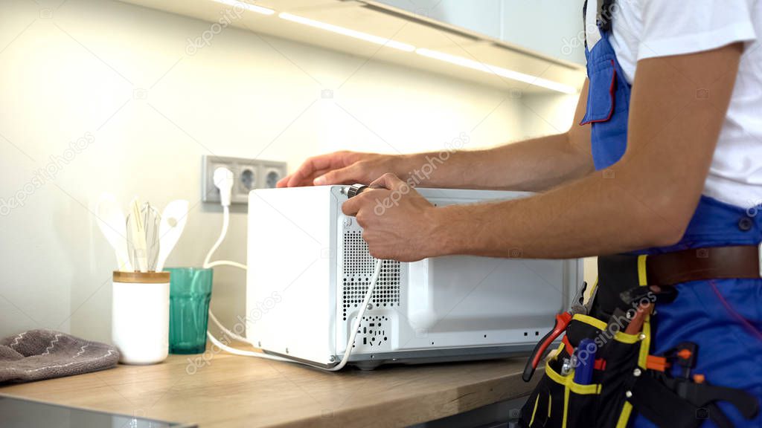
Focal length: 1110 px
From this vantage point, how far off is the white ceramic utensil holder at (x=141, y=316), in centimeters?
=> 165.4 centimeters
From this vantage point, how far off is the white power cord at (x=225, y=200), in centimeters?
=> 190.2 centimeters
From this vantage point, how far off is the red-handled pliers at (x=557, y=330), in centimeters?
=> 145.9 centimeters
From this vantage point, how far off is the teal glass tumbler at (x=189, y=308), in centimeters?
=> 179.0 centimeters
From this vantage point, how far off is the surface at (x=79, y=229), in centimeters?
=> 173.9 centimeters
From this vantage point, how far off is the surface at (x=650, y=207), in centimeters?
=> 127.0 centimeters
